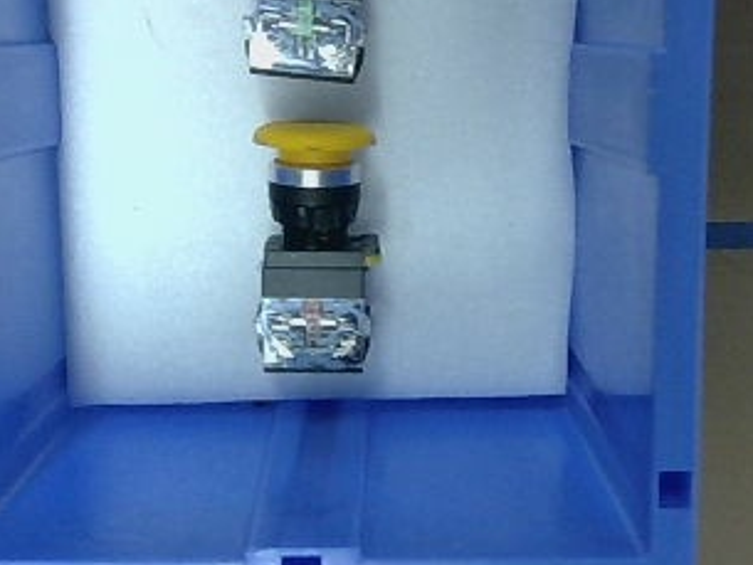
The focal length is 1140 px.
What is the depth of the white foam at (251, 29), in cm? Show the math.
Physical size ≈ 16.7 cm
Endpoints: (55, 34), (571, 23)
Size in the image = √((571 − 55)² + (34 − 23)²) = 516 px
Distance = focal length × physical size / size in the image = 1140 × 16.7 / 516 = 36.9 cm
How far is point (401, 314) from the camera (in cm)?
38.8
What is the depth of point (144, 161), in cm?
37.9
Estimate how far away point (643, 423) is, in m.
0.295
